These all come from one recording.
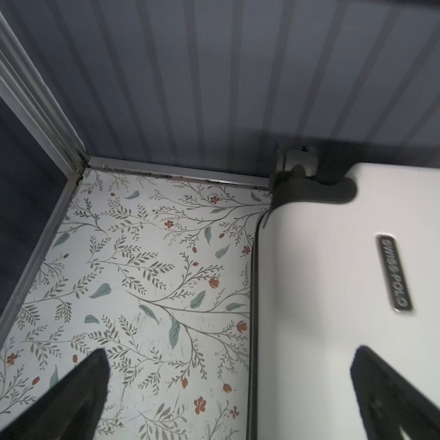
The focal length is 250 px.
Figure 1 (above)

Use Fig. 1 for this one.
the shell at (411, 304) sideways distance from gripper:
0.129 m to the right
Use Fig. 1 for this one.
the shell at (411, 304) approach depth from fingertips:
0.067 m
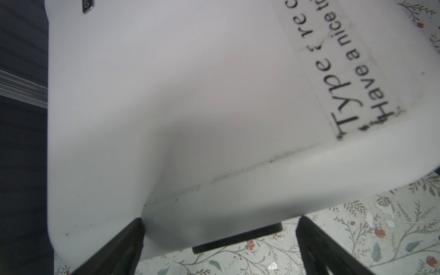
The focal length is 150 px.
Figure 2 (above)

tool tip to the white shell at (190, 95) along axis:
0.036 m
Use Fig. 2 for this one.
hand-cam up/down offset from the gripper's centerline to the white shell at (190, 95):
0.067 m up
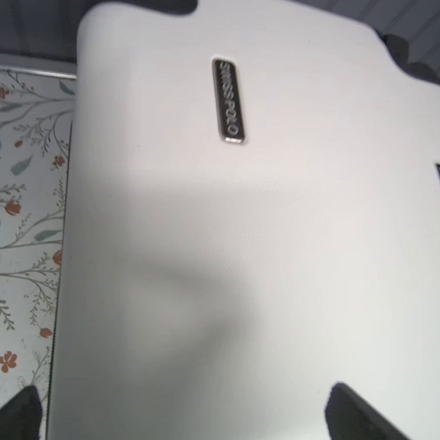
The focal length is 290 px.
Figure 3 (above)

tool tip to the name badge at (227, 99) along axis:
0.122 m
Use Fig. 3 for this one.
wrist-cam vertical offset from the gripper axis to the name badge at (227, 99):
0.078 m up
